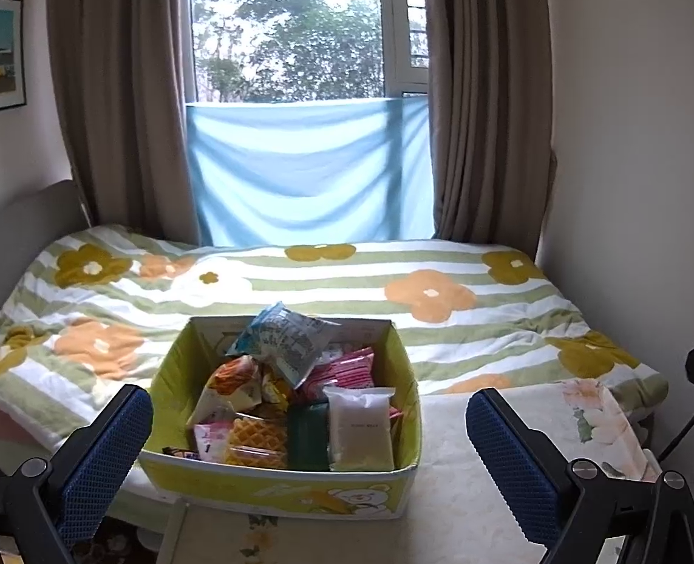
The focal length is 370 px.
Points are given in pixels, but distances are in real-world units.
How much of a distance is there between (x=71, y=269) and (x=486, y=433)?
1.49m

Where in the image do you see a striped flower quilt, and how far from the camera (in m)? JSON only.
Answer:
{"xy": [311, 288], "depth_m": 1.243}

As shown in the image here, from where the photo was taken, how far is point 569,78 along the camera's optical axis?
1.17m

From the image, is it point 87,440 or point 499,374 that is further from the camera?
point 499,374

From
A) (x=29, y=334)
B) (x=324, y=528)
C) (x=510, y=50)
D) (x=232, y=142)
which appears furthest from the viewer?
(x=232, y=142)

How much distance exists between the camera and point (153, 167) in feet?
4.87

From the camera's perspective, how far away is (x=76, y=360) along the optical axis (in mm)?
781

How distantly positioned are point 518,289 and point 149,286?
4.321 ft

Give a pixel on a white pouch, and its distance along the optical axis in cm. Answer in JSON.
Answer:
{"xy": [363, 437], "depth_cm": 39.1}

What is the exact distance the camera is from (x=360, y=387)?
1.464 feet

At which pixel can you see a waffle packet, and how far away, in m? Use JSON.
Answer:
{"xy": [255, 443], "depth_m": 0.401}

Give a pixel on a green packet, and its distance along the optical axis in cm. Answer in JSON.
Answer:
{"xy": [307, 443], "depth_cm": 40.0}

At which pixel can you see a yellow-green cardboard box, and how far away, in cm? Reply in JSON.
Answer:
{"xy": [280, 489], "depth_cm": 33.9}

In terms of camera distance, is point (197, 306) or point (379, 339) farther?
point (197, 306)

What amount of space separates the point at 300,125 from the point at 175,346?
135.0 centimetres

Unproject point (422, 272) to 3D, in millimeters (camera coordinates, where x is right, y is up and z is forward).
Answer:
(271, 33, 1329)

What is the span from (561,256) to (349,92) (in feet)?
3.91

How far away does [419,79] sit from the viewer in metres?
1.53

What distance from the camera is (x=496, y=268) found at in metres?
1.37

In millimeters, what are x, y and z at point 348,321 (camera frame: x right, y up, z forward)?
(3, -58, 552)

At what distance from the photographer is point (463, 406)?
0.56 m

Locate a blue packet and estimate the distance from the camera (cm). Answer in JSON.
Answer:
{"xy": [283, 340], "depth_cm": 45.8}

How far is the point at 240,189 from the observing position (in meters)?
1.67
